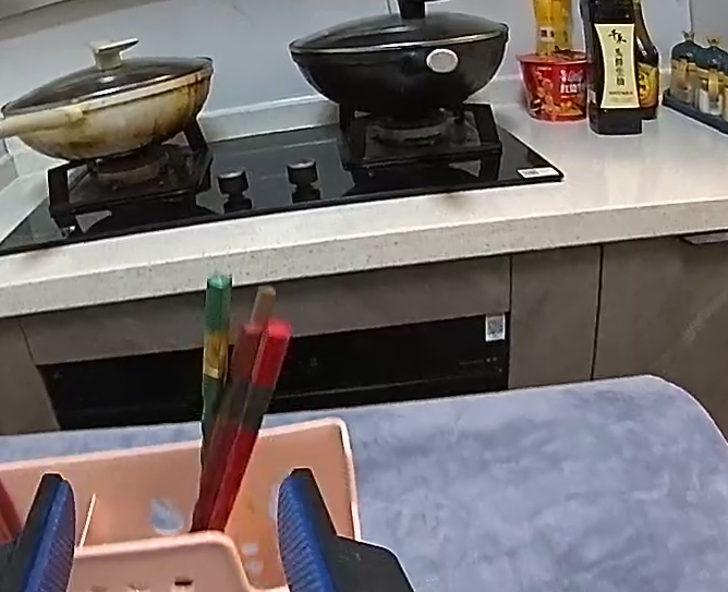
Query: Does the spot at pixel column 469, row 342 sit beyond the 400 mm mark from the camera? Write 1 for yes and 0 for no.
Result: 1
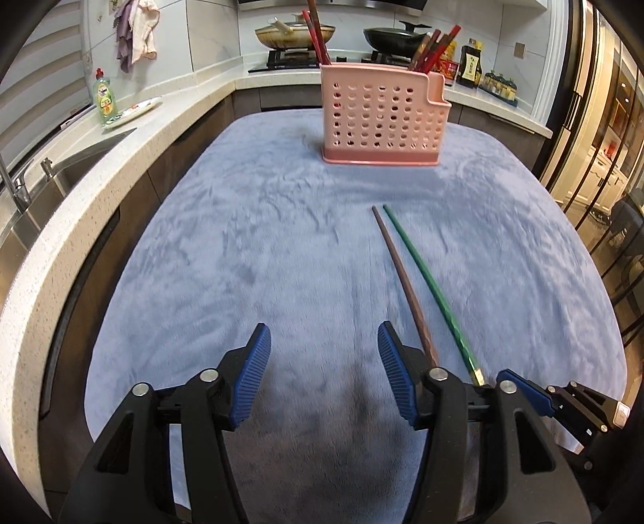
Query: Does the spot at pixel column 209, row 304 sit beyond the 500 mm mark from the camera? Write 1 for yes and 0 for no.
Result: 0
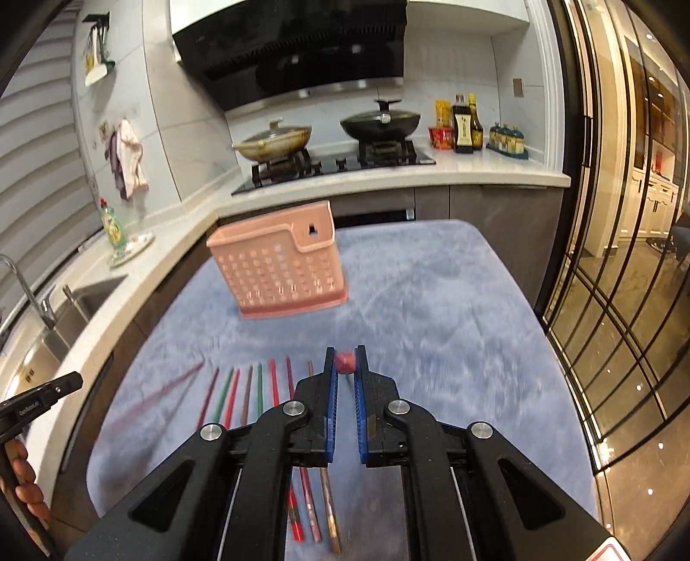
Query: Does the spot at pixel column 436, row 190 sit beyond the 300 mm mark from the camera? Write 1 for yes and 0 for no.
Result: 1
